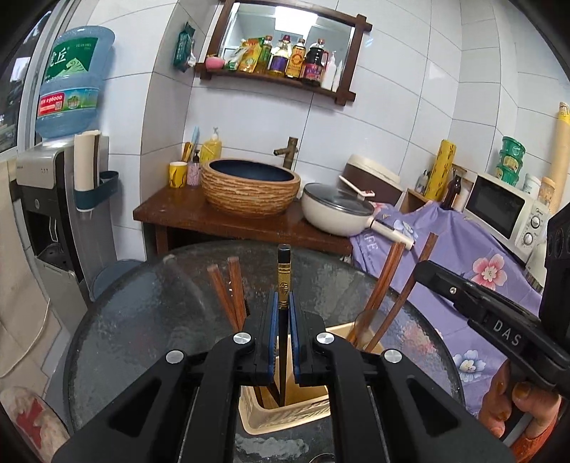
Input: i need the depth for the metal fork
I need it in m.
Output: No metal fork in view, so I can't say.
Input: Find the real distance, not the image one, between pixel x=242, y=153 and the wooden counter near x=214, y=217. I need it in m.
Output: ~0.470 m
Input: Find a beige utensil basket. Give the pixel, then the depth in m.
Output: x=285, y=413, 0.143 m
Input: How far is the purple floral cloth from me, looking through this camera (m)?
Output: The depth is 0.688 m.
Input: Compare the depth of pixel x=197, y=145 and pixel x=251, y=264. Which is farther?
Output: Pixel x=197, y=145, I'd say.
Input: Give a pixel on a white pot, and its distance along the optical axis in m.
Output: x=338, y=210, 0.706 m
